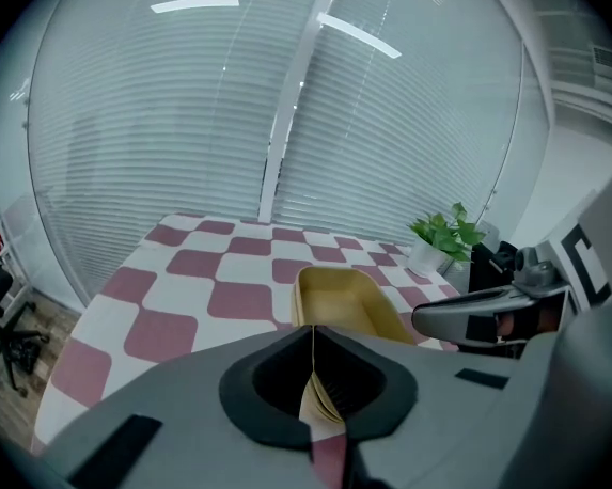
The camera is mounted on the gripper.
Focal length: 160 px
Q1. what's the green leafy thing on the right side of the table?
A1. a potted plant

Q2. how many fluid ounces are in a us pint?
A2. there are 16 us fluid ounces in a us pint.

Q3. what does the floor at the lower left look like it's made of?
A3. it looks like wood or a wood-look laminate.

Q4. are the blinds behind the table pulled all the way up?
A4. no, they're down

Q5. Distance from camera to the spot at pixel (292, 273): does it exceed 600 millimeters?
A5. No

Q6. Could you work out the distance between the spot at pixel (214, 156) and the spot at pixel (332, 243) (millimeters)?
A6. Around 378 millimeters

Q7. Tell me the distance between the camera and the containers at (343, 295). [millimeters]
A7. Around 226 millimeters

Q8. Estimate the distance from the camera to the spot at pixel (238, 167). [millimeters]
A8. Around 369 millimeters

